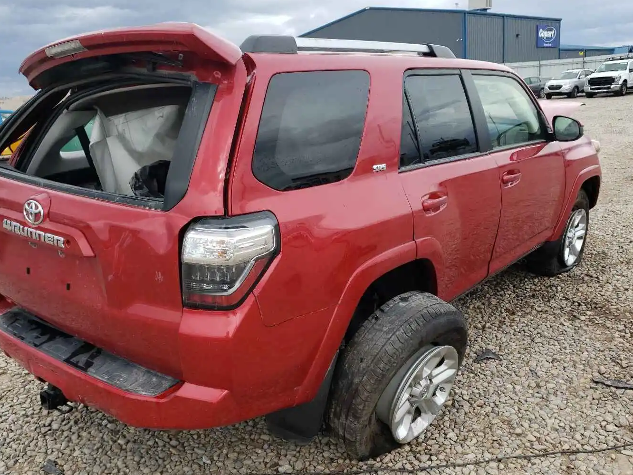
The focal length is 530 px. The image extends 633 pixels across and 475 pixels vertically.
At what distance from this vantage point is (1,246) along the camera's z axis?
227cm

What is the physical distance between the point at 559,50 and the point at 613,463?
5453 centimetres

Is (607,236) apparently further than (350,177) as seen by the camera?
Yes

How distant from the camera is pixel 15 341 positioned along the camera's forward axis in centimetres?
226

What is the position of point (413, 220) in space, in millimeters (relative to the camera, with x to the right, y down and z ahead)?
(437, -77, 2393)

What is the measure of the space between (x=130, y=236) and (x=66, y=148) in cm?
142

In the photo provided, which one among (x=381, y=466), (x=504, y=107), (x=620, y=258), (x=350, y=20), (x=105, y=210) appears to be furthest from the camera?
(x=350, y=20)

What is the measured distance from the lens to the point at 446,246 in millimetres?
2692

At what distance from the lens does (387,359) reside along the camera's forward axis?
2211 millimetres

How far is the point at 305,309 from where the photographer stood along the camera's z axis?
193 cm

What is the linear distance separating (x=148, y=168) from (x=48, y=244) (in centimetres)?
56

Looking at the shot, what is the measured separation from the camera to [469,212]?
2.85 meters

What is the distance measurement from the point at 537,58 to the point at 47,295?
167 ft

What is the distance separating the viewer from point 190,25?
5.65 feet

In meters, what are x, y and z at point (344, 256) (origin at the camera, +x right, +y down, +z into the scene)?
(0.11, 0.07, 2.04)

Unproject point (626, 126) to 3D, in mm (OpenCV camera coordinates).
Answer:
(8664, -3106, 14950)

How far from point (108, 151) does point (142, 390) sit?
119cm

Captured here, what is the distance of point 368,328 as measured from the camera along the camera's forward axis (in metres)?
2.29

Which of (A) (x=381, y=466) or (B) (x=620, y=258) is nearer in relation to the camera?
(A) (x=381, y=466)

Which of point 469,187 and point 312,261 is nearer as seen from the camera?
point 312,261

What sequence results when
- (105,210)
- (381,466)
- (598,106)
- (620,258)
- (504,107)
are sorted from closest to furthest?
(105,210)
(381,466)
(504,107)
(620,258)
(598,106)

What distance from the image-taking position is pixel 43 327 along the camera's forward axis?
7.67 feet

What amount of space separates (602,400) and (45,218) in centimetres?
292
